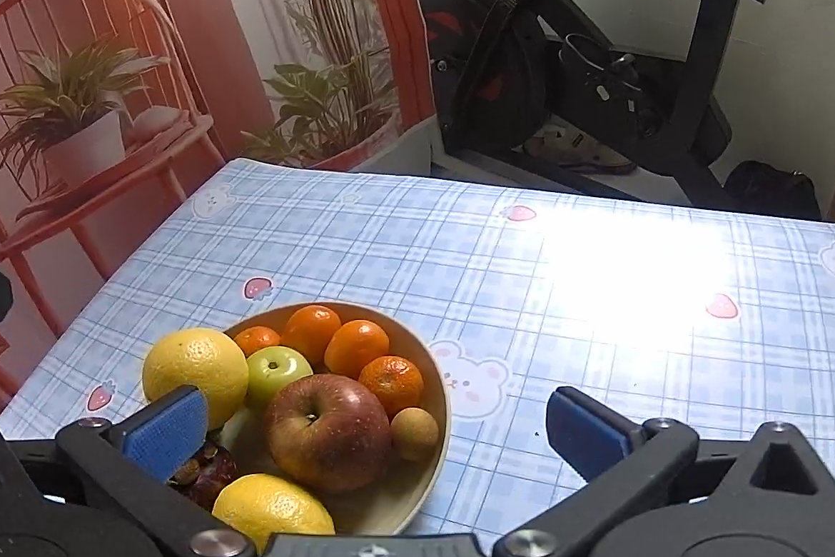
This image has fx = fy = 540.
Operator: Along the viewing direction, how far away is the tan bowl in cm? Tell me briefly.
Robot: Around 25.2 cm.
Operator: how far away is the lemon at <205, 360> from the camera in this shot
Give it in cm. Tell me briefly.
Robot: 26.3 cm.
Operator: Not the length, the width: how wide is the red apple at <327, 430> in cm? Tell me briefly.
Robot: Roughly 6.0 cm.
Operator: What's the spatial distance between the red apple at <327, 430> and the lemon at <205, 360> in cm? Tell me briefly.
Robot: Just about 7.4 cm.
